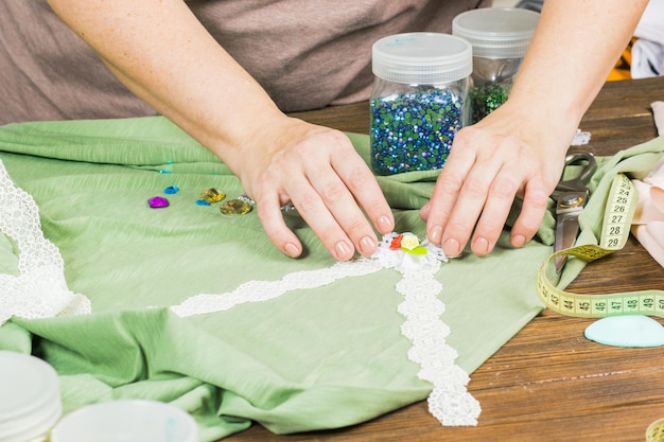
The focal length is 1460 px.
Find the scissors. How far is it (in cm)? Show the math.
Pixel: (571, 202)
Opposite edges: (557, 271), (582, 152)
Size in pixels = sqrt((582 - 557)^2 + (271 - 152)^2) = 122 px
Actual size: about 10.3 cm
Distance = focal length * actual size / size in pixels = 1460 * 10.3 / 122 = 123.3 cm
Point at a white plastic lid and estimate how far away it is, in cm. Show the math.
Pixel: (422, 58)
Opposite edges: (372, 57), (472, 58)
Size in pixels = sqrt((472 - 372)^2 + (58 - 57)^2) = 100 px
Actual size: about 8.6 cm
Distance = focal length * actual size / size in pixels = 1460 * 8.6 / 100 = 125.6 cm
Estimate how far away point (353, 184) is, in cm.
118.1
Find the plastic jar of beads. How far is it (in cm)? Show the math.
Pixel: (417, 100)
Opposite edges: (400, 172), (433, 33)
Size in pixels = sqrt((433 - 400)^2 + (172 - 33)^2) = 143 px
Actual size: about 12.4 cm
Distance = focal length * actual size / size in pixels = 1460 * 12.4 / 143 = 126.6 cm
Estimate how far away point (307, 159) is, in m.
1.187
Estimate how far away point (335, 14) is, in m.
1.408
